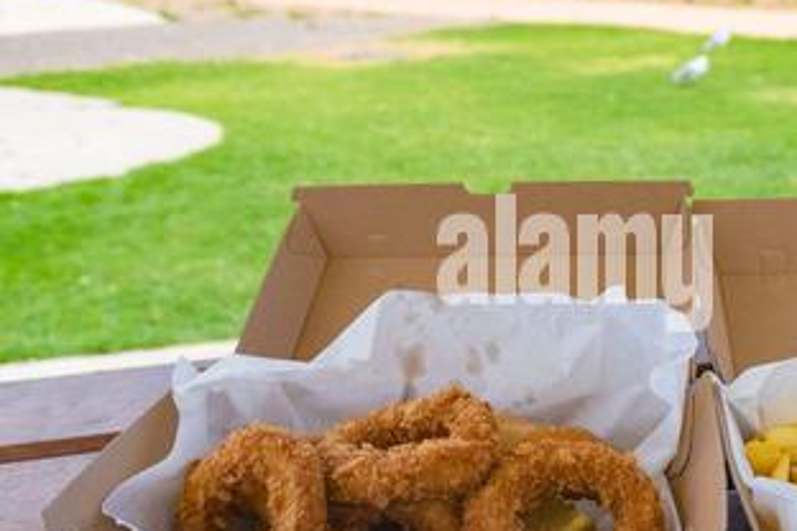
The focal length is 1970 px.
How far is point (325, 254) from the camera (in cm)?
83.7
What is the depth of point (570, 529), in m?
0.658
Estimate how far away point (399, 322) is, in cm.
73.9
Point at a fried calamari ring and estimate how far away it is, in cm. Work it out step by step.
Position in the image: (563, 481)
Endpoints: (466, 504), (657, 496)
Span in the image = √((657 − 466)² + (504 − 496)²) = 191 px
Physical span ≈ 6.1 cm
Distance from the camera = focal length × physical span / span in the image = 1970 × 6.1 / 191 = 62.9 cm
